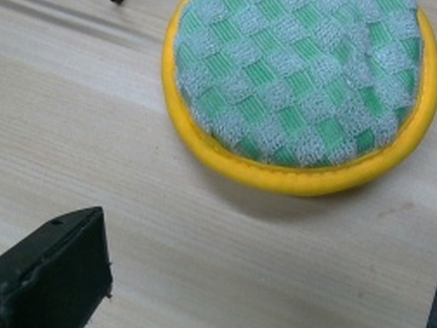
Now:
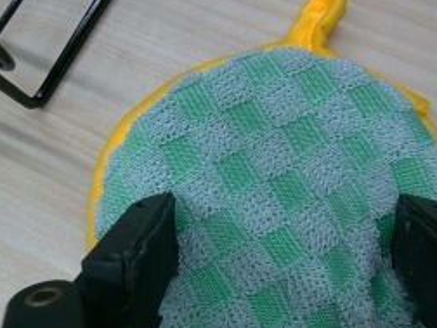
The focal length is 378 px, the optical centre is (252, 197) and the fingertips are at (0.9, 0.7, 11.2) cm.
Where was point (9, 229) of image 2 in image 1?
[101, 82]
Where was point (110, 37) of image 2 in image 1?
out of view
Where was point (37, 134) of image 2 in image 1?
[117, 21]
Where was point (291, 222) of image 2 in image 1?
[310, 33]
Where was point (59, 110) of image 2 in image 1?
[132, 5]
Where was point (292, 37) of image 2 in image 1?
out of view
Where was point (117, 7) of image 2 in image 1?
out of view
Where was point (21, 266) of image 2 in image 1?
[113, 105]
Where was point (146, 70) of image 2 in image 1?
out of view
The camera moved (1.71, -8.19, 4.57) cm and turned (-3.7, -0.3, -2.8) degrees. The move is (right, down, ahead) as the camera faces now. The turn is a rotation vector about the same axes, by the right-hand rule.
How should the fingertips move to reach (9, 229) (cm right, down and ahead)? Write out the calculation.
In image 1: (101, 82)
Lens distortion: small
Without the rotation = (101, 82) rotated by (3.7, 0.3, 2.8) degrees = (106, 48)
Shift in y = 48 - 229 = -181 px
Pixels from centre = 48 - 197 = -149 px
Depth = (focal length × move down - pixels from centre × move ahead) / shift = (378 × (-8.19) - (-149) × 4.57) / (-181) = (-3095.82 - (-680.93)) / (-181) = -2414.89 / (-181) = 13.3 cm
Right of the camera = (x - centre x) × depth / focal length = (9 - 252) × 13.3 / 378 = -8.6 cm
Down from the camera = (y - centre y) × depth / focal length = (229 - 197) × 13.3 / 378 = 1.1 cm
From the fingertips = (right, down, depth) - fingertips = (-8.6, 1.1, 13.3) - (0.9, 0.7, 11.2) = (-9.5, 0.4, 2.1) cm
If I closed now, would that point be between the fingertips? no
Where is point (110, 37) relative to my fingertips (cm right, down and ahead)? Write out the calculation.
In image 1: out of view, so can't triangulate
Depth by eye ≈ 14.7 cm
Right of the camera = (x - centre x) × depth / focal length = (110 - 252) × 14.7 / 378 = -5.5 cm
Down from the camera = (y - centre y) × depth / focal length = (37 - 197) × 14.7 / 378 = -6.2 cm
From the fingertips = (right, down, depth) - fingertips = (-5.5, -6.2, 14.7) - (0.9, 0.7, 11.2) = (-6.4, -6.9, 3.5) cm
If I closed now, would that point be between the fingertips? no
